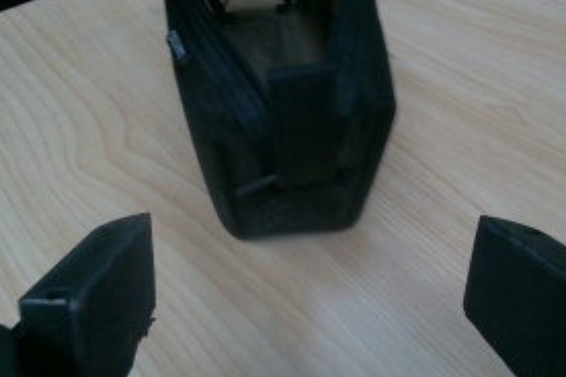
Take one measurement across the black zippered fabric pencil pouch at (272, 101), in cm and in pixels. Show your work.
True size: about 6.9 cm
Edges: (185, 111), (393, 88)
Size in pixels = sqrt((393 - 185)^2 + (111 - 88)^2) = 209 px
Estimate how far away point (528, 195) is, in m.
0.20
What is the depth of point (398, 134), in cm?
22.3
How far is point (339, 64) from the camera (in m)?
0.14
